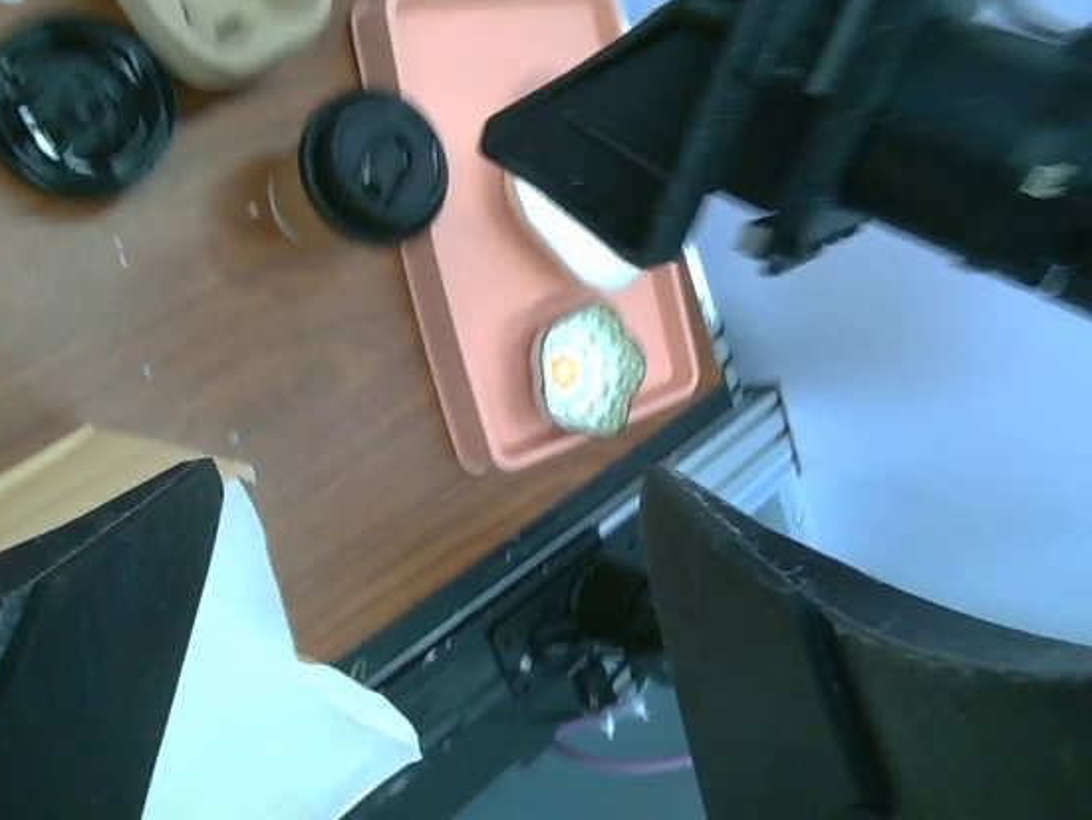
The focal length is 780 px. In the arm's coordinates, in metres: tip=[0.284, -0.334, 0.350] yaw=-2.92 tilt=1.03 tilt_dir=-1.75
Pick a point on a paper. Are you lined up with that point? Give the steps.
Paper: at (273, 735)
Where the gripper would land if lowered vertically: (110, 428)
Error right in the image ≈ -0.003 m
Error up in the image ≈ -0.072 m
Image right, in the arm's axes = (cos(yaw), sin(yaw)) = (cos(-2.92), sin(-2.92)) = (-0.976, -0.220)
Image up, in the arm's axes = (-sin(yaw), cos(yaw)) = (0.220, -0.976)
Move = error right * image right + error up * image up = -0.003 * (-0.976, -0.220) + (-0.072) * (0.220, -0.976) = (-0.013, 0.071) m
Target = tip + move = (0.284, -0.334) + (-0.013, 0.071) = (0.271, -0.263) m
Length of the move = sqrt((-0.013)^2 + 0.071^2) = 0.072 m
Lined up (within 0.02 m)? 0.072 >= 0.02, so no
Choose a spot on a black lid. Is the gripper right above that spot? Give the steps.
Black lid: at (74, 110)
Where the gripper would land if lowered vertically: (110, 428)
Error right in the image ≈ -0.028 m
Error up in the image ≈ 0.165 m
Image right, in the arm's axes = (cos(yaw), sin(yaw)) = (cos(-2.92), sin(-2.92)) = (-0.976, -0.220)
Image up, in the arm's axes = (-sin(yaw), cos(yaw)) = (0.220, -0.976)
Move = error right * image right + error up * image up = -0.028 * (-0.976, -0.220) + 0.165 * (0.220, -0.976) = (0.064, -0.155) m
Target = tip + move = (0.284, -0.334) + (0.064, -0.155) = (0.348, -0.489) m
Length of the move = sqrt(0.064^2 + (-0.155)^2) = 0.168 m
Lined up (within 0.02 m)? 0.168 >= 0.02, so no
